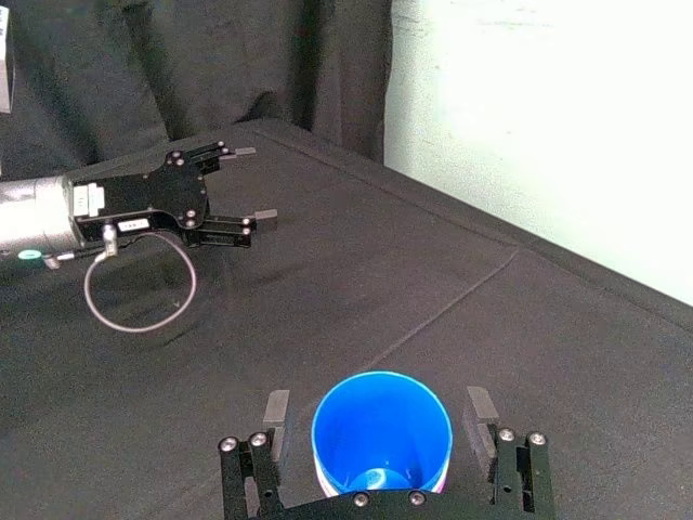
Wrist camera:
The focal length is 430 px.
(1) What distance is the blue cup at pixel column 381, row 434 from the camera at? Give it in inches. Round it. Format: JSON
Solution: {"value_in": 10}
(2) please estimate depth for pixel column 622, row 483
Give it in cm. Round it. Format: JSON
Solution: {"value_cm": 27}
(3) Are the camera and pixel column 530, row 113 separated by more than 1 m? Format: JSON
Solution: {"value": false}
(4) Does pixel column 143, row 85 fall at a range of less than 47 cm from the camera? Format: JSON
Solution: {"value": false}
